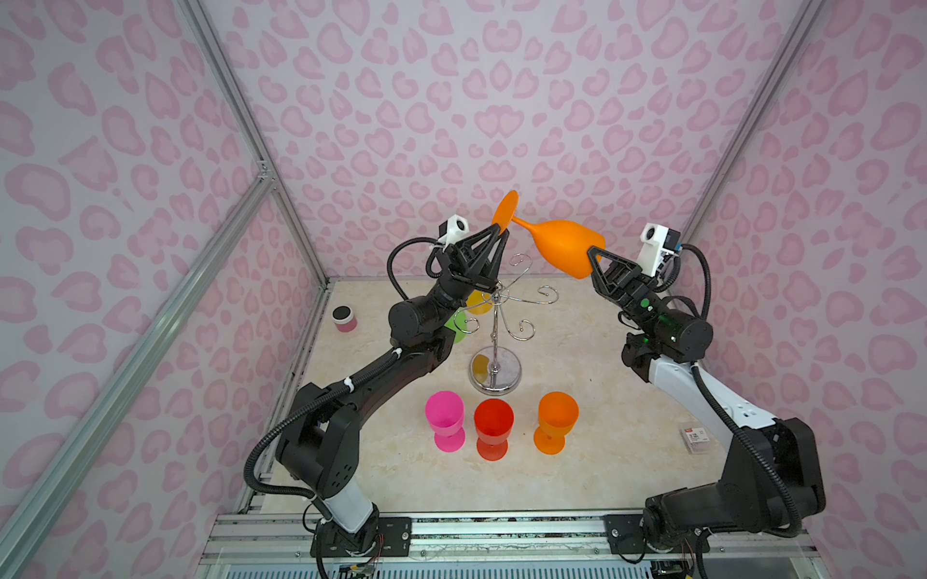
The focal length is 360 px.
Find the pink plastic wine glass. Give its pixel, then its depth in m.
(445, 411), 0.793 m
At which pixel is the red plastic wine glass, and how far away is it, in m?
(493, 420), 0.785 m
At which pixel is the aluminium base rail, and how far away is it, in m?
(580, 544), 0.741 m
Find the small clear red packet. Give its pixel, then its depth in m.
(697, 439), 0.850 m
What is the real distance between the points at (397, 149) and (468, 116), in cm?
20.0
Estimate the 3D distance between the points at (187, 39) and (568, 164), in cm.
86.1
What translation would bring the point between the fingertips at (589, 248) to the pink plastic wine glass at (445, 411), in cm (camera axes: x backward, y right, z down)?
-23.0, -24.5, 32.0
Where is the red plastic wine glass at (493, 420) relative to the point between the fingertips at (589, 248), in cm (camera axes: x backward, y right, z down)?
-22.2, -13.9, 33.8
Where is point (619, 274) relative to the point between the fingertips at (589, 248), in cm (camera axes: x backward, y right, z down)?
-0.8, 5.0, 4.0
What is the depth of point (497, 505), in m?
0.790
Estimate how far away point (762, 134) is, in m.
0.857
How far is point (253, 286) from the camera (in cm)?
90.8
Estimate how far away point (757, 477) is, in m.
0.422
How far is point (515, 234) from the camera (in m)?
1.138
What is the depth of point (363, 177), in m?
0.987
